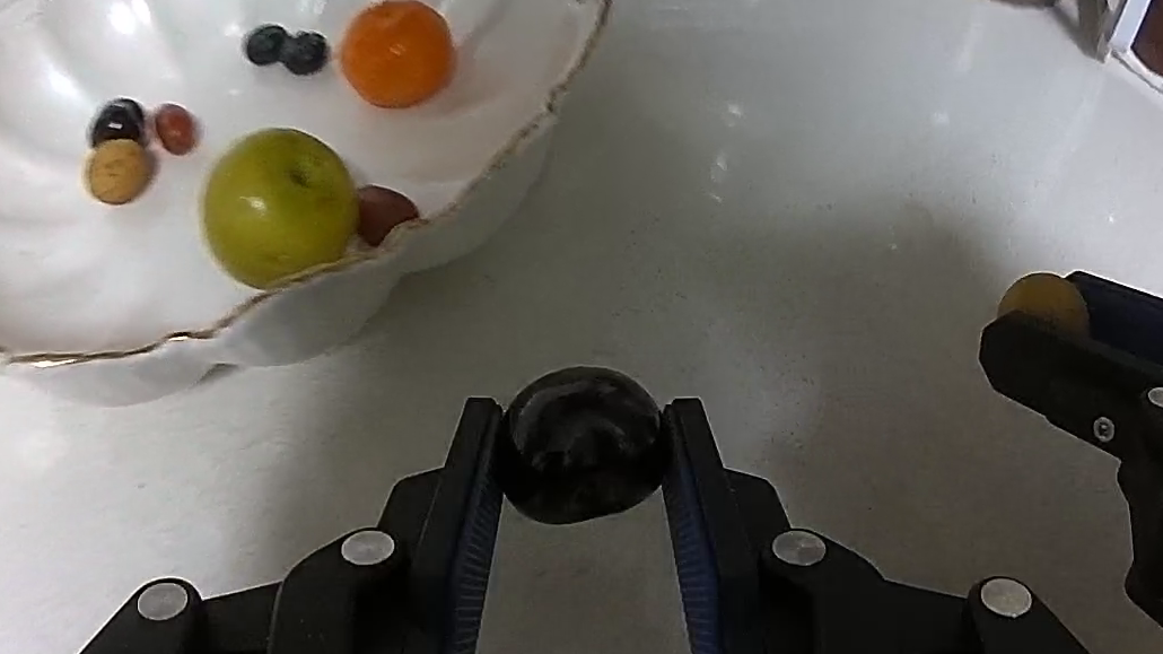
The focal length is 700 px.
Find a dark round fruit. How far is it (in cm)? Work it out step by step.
Location: (579, 450)
Opposite edges: (562, 369), (591, 518)
Size in the image = √((591 − 562)² + (518 − 369)²) = 152 px
Real size ≈ 2.5 cm
Depth = focal length × real size / size in the image = 700 × 2.5 / 152 = 11.5 cm
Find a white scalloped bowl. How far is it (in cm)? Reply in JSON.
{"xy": [40, 281], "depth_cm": 19.7}
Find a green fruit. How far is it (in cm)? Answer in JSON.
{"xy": [279, 205], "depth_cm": 17.9}
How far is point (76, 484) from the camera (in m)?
0.165
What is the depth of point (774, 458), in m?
0.180
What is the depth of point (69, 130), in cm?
25.0
